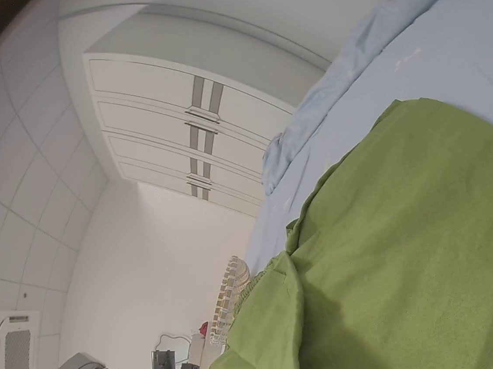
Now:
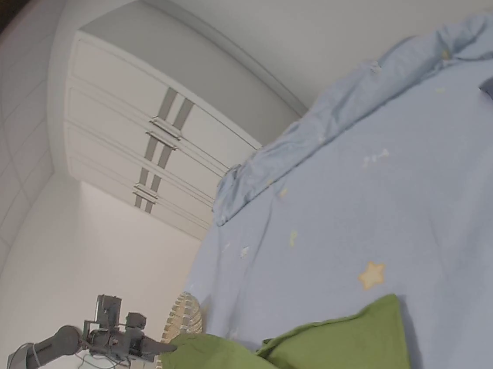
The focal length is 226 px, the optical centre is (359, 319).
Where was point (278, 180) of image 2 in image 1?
[315, 129]
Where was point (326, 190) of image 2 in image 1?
[358, 110]
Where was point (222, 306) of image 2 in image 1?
[265, 263]
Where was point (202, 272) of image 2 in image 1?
[255, 240]
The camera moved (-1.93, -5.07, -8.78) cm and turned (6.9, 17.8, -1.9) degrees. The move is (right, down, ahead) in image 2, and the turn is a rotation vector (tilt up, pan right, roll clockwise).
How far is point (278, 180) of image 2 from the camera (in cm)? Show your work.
Match in image 1: (315, 129)
Lens distortion: too large to triangulate
Depth ≈ 60.7 cm
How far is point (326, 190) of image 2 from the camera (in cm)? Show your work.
Match in image 1: (358, 110)
Lens distortion: too large to triangulate
Depth ≈ 38.7 cm
